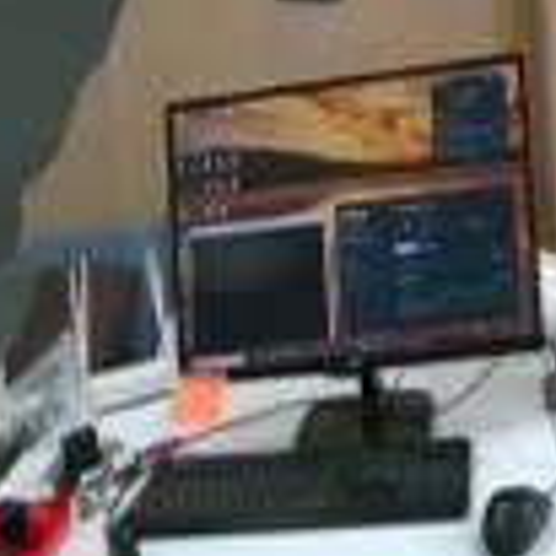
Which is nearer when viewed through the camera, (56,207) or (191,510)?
(191,510)

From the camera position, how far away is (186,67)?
2.698 metres

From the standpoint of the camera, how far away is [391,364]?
1039 millimetres

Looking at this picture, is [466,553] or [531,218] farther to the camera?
[531,218]

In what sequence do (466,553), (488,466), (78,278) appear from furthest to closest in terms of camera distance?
(78,278) > (488,466) > (466,553)

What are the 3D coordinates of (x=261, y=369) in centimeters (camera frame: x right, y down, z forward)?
(-1.9, 9.7, 109.1)

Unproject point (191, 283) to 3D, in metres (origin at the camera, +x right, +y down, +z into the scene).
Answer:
(-0.120, 0.004, 1.117)

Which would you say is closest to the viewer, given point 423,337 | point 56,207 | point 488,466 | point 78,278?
point 488,466

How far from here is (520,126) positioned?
0.977 m

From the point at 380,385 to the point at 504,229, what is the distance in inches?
11.42

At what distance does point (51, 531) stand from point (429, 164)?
58.8cm

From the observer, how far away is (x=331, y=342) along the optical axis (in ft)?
3.479

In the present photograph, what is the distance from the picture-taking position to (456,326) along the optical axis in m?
1.011

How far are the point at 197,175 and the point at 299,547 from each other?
450mm

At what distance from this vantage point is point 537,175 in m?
2.488

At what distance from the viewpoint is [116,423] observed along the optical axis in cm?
130.3

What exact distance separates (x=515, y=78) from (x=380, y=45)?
1.676 meters

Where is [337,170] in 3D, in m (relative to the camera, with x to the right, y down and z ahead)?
(0.086, -0.116, 1.051)

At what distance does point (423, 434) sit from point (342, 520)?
0.635 ft

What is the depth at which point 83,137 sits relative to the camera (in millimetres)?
2767

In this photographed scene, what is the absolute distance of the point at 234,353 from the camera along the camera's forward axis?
110.1cm

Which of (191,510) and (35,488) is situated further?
(35,488)

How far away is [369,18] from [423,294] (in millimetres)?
1732
